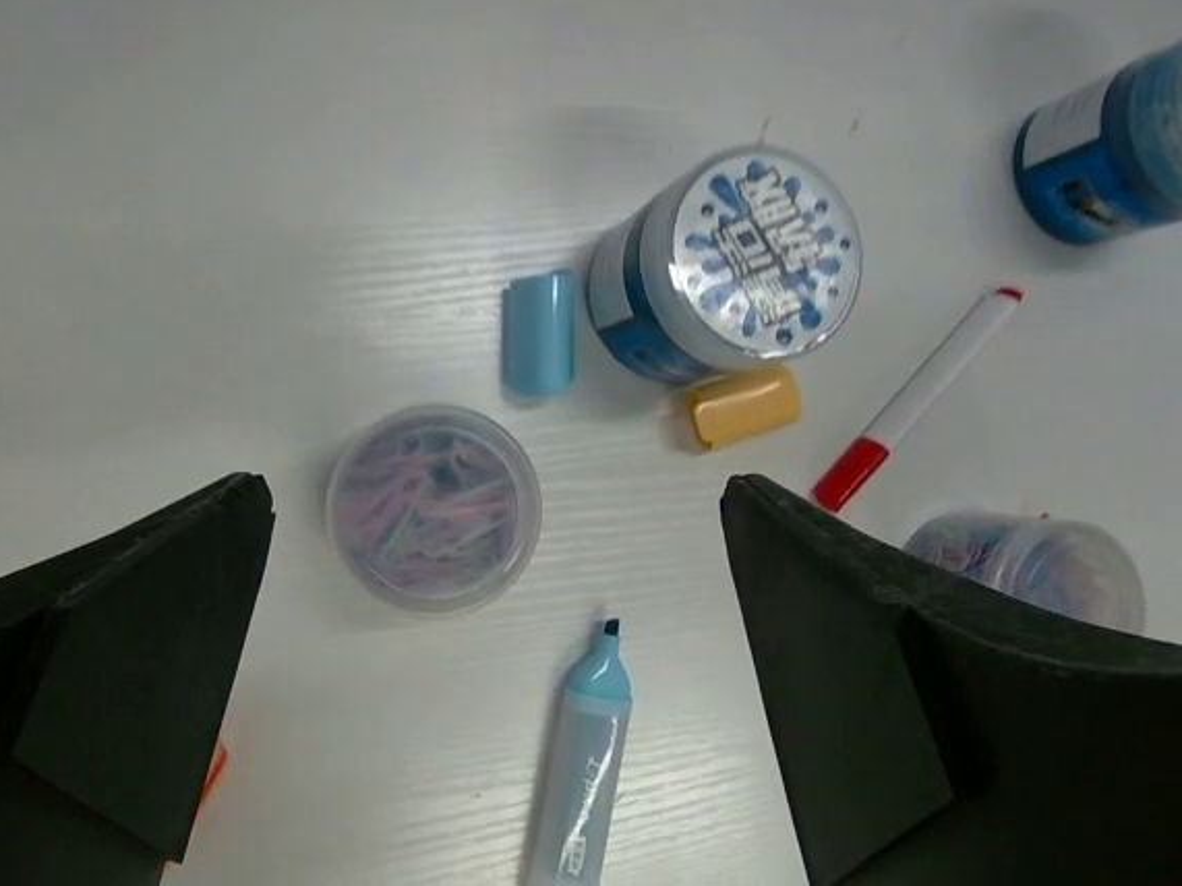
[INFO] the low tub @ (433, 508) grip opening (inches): 2.3
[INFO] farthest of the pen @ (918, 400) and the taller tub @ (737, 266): pen
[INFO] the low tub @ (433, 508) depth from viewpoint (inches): 8.6
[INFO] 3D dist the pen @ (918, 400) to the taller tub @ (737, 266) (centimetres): 13.4
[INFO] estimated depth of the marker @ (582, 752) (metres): 0.267
